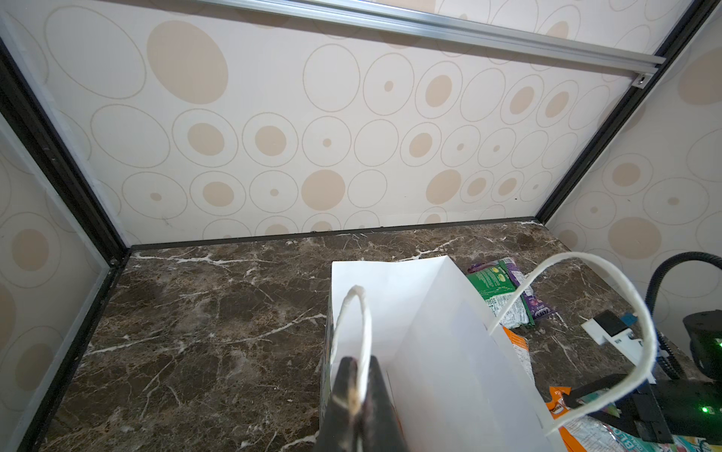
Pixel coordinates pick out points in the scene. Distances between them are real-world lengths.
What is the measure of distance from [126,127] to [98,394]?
37.5 cm

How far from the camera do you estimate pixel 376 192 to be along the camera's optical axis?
2.120 feet

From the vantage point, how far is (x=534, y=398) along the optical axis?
6.51 inches

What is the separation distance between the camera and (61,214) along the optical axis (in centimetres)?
42.9

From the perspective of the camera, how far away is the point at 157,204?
50.8 centimetres

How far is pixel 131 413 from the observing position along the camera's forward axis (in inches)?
13.16

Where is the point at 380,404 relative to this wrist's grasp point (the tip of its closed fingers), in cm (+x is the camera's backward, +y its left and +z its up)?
(2.4, -0.7, 0.4)

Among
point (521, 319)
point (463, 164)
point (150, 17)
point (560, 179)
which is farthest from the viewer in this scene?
point (560, 179)

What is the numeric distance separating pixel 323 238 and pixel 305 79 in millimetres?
324

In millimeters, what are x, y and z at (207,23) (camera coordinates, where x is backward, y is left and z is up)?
(-362, 217, 273)

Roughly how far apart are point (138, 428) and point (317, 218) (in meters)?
0.453

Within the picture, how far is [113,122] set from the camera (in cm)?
40.6

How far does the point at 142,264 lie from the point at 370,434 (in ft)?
1.990

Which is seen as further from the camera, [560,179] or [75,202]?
[560,179]

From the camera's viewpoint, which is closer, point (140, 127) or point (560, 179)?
point (140, 127)

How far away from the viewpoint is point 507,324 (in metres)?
0.482

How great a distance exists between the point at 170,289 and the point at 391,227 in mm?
508

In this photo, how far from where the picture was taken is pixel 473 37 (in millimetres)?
442

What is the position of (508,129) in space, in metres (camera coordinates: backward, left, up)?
(-0.626, -0.375, 0.226)

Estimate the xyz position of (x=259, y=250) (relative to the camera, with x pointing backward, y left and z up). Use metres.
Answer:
(-0.563, 0.220, -0.050)

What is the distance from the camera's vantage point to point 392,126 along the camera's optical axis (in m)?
0.545

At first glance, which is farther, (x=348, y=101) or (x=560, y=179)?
(x=560, y=179)

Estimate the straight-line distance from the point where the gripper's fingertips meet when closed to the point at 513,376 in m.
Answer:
0.150

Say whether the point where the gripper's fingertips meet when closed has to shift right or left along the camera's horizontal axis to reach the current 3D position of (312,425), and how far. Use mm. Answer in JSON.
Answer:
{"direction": "left", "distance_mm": 63}

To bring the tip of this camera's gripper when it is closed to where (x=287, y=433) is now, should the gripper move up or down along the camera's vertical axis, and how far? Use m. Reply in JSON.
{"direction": "down", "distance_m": 0.214}

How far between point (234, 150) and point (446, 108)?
17.62 inches

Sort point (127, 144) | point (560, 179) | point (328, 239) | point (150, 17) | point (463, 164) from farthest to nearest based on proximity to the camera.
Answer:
1. point (560, 179)
2. point (463, 164)
3. point (328, 239)
4. point (127, 144)
5. point (150, 17)
